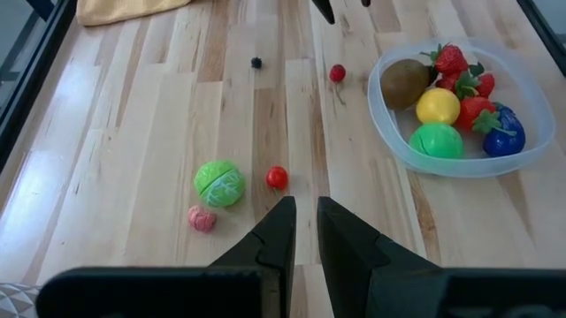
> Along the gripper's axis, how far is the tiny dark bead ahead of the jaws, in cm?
approx. 31.9 centimeters
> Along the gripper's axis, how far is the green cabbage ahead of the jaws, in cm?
approx. 15.8 centimeters
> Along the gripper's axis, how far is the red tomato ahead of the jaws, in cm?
approx. 18.0 centimeters
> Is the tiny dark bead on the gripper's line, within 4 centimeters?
nope
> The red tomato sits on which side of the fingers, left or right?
left
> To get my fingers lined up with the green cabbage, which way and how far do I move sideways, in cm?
left: 7.6 centimeters
